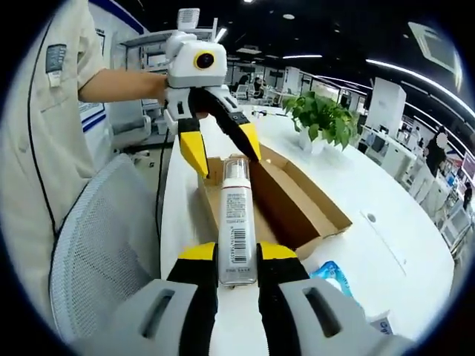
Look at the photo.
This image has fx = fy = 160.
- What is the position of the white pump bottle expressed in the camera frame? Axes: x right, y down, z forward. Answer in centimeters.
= [-0.1, 3.4, 11.8]
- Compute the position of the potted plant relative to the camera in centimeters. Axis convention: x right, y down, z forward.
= [36.3, -25.2, 55.1]
